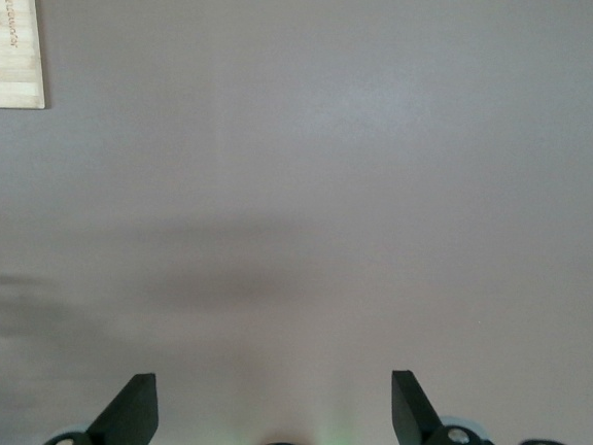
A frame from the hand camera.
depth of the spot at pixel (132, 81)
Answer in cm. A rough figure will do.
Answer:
61 cm.
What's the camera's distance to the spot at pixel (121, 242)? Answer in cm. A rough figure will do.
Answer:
65 cm.
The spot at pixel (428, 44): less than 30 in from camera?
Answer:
Yes.
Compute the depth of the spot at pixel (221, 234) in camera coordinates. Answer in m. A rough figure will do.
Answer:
0.64 m.
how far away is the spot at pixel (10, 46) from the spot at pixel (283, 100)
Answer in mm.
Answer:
415 mm.
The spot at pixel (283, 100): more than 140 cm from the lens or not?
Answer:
No.
